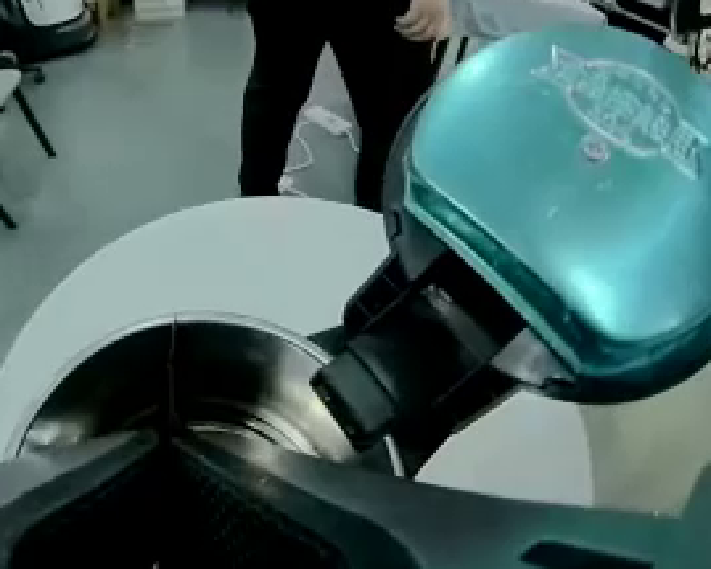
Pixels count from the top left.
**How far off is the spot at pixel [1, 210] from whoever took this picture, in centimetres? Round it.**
104 cm

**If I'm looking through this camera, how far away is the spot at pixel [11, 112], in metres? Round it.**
1.55 m

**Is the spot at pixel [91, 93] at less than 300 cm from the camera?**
yes

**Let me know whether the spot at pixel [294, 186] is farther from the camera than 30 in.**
yes

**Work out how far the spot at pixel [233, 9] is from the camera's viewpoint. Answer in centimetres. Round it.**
296 cm

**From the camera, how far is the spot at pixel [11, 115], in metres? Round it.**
1.54 m

